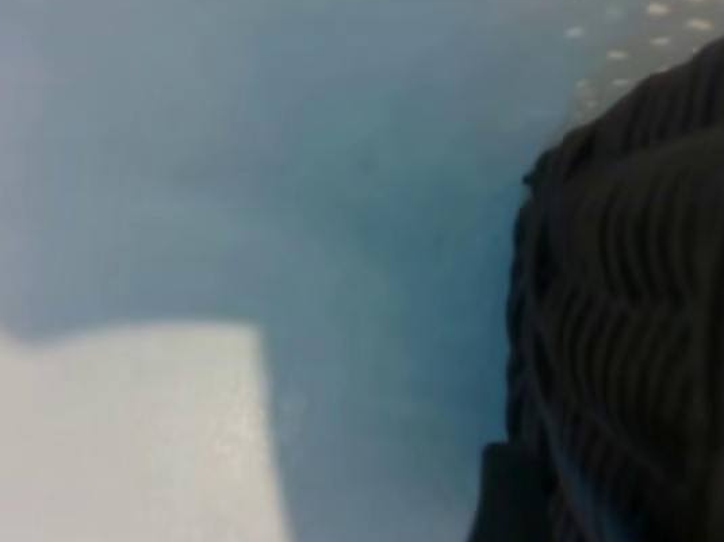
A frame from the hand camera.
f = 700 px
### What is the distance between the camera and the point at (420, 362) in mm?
150 millimeters

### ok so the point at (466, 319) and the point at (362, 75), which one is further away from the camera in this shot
The point at (466, 319)

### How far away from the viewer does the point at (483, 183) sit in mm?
147 millimeters

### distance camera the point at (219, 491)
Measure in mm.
143 millimeters

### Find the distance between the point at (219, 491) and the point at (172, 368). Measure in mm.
28 millimeters

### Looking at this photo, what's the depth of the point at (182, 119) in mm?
124 millimeters

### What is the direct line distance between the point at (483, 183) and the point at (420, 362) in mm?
41 millimeters

